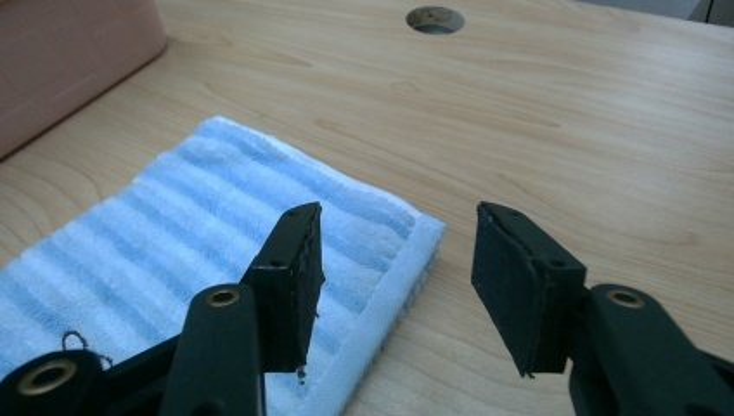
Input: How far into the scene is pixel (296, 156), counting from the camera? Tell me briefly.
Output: About 7.6 inches from the camera.
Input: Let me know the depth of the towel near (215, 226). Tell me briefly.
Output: The depth is 6.7 inches.
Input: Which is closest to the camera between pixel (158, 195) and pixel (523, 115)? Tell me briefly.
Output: Pixel (158, 195) is closer to the camera.
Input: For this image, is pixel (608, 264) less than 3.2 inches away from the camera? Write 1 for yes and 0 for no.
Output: 0
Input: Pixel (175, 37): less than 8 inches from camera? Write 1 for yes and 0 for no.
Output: 0
